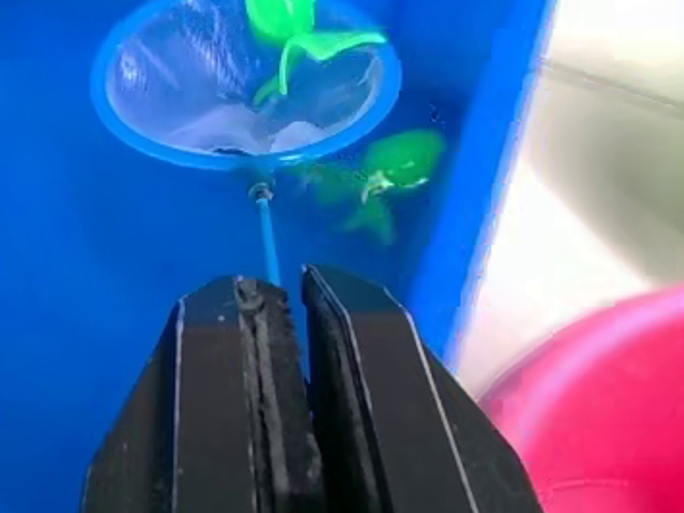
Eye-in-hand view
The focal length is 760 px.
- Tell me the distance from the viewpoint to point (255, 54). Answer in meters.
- 0.187 meters
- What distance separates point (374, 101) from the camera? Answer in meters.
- 0.175 meters
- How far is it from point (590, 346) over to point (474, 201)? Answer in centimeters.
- 3.5 centimeters
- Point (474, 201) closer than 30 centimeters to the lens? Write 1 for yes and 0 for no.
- 1
